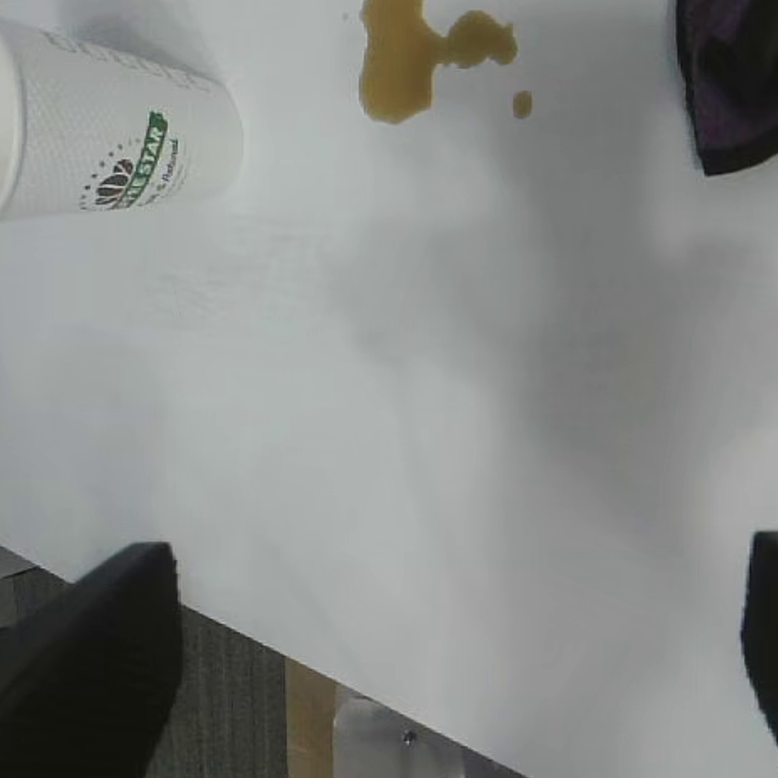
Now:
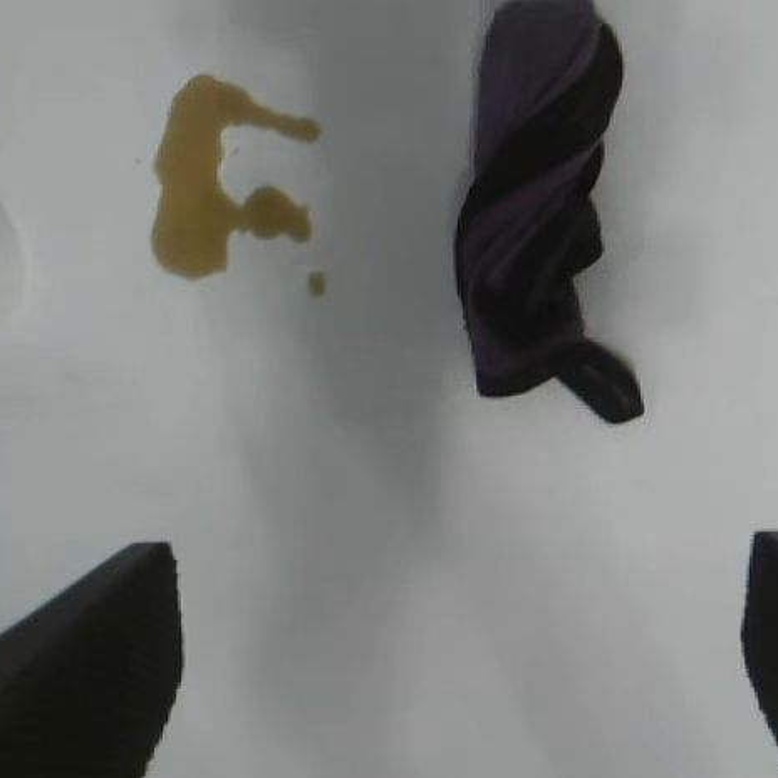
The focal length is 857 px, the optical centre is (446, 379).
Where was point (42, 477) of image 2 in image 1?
[260, 344]
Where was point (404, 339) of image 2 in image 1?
[616, 148]
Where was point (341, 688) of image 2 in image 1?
[550, 535]
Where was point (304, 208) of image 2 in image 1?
[508, 28]
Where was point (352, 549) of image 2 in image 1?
[561, 385]
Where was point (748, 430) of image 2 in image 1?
out of view
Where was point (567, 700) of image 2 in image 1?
out of view
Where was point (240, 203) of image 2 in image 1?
[444, 35]
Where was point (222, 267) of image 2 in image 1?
[426, 105]
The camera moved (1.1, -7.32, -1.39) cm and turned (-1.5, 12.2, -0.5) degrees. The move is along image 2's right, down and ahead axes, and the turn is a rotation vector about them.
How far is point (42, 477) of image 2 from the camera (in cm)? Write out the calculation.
Same point in image 1: (260, 344)
Lens distortion: small
With the camera's turn undone = (260, 344) rotated by (1.5, -12.2, 0.5) degrees = (56, 315)
Shift in y = 315 - 477 = -162 px
Pixels from centre = 315 - 379 = -64 px
Depth = (focal length × move down - pixels from centre × move ahead) / shift = (857 × (-7.32) - (-64) × (-1.39)) / (-162) = (-6273.24 - 88.96) / (-162) = -6362.2 / (-162) = 39.3 cm
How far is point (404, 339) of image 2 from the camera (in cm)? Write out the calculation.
Same point in image 1: (616, 148)
Lens distortion: small
With the camera's turn undone = (616, 148) rotated by (1.5, -12.2, 0.5) degrees = (434, 129)
Shift in y = 129 - 339 = -210 px
Pixels from centre = 129 - 379 = -250 px
Depth = (focal length × move down - pixels from centre × move ahead) / shift = (857 × (-7.32) - (-250) × (-1.39)) / (-210) = (-6273.24 - 347.5) / (-210) = -6620.74 / (-210) = 31.5 cm
